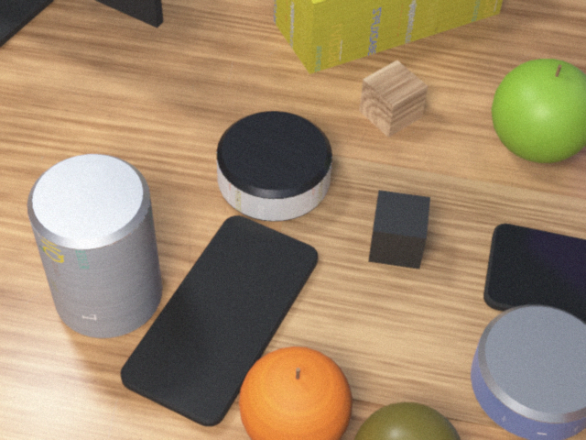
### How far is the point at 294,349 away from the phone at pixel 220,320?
85 mm

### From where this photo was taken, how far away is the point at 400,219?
691 mm

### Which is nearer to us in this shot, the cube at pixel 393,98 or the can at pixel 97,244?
the can

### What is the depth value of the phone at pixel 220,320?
671 mm

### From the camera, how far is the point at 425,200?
702 mm

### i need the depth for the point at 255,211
722 mm

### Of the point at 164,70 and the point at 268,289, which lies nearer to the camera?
the point at 268,289

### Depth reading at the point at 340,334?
677 mm

